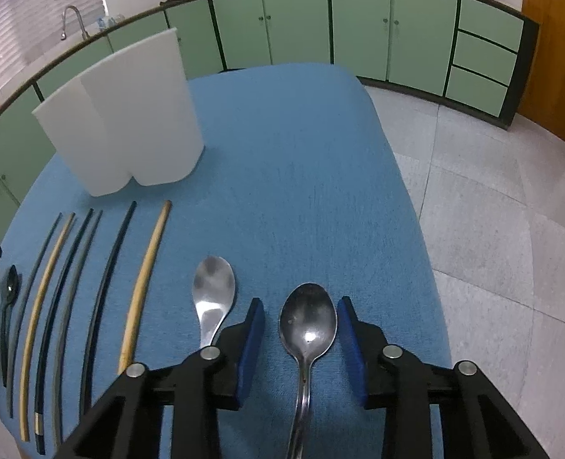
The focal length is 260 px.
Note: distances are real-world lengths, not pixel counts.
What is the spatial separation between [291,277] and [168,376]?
0.287ft

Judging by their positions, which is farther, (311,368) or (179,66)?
(179,66)

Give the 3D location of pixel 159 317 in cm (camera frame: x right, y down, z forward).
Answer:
(-7.5, 5.2, 13.5)

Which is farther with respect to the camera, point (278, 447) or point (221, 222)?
point (221, 222)

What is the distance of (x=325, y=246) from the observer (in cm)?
15.0

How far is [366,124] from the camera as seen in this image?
8.93 inches

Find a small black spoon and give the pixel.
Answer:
[10, 288]

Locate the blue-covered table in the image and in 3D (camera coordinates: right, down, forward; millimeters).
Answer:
(292,154), at (8, -62, 206)

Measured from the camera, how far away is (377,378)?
0.210 ft

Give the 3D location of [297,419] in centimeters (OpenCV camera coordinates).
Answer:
(0.5, 8.7, 9.4)

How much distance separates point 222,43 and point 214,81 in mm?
1846

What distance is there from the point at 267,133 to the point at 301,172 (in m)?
0.070

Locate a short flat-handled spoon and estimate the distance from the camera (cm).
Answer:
(213, 288), 13.8 cm

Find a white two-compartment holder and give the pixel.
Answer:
(125, 121)

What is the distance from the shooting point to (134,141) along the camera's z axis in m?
0.169

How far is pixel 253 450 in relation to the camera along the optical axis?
0.087 meters

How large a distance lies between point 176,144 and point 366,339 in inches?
7.38

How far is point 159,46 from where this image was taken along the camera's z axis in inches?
4.98

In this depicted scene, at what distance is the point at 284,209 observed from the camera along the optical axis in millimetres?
171

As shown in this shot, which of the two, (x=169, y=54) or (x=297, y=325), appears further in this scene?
(x=169, y=54)

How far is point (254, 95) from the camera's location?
297 millimetres
